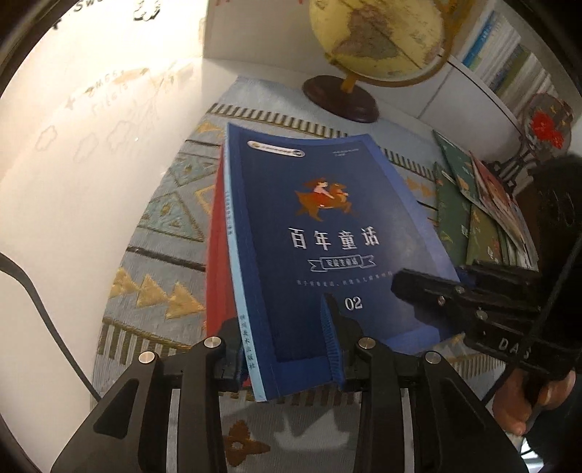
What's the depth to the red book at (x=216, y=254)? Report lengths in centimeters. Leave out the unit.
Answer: 15.0
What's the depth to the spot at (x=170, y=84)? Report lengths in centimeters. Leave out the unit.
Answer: 24.9
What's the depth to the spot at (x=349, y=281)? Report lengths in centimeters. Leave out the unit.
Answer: 14.0
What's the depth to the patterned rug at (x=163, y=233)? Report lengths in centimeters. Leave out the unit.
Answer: 15.2
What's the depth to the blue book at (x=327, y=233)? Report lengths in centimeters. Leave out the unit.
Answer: 15.6
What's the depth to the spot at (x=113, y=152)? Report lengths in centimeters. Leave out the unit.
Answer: 17.4
